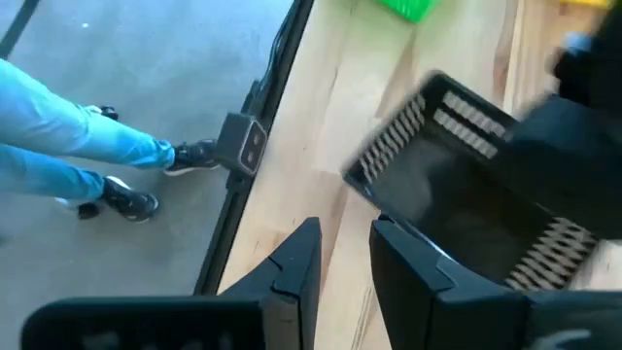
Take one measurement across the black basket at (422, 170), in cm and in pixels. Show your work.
Real size ≈ 21.5 cm
Edges: (389, 120), (579, 266)
Size in the image = √((579 - 389)² + (266 - 120)²) = 240 px
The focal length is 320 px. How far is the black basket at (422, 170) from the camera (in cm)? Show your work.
Depth = focal length · real size / size in the image = 320 · 21.5 / 240 = 28.7 cm
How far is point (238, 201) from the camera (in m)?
0.314
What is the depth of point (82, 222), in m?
1.146
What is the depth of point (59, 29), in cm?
133.5
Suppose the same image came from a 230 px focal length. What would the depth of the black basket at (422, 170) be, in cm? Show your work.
Depth = focal length · real size / size in the image = 230 · 21.5 / 240 = 20.6 cm
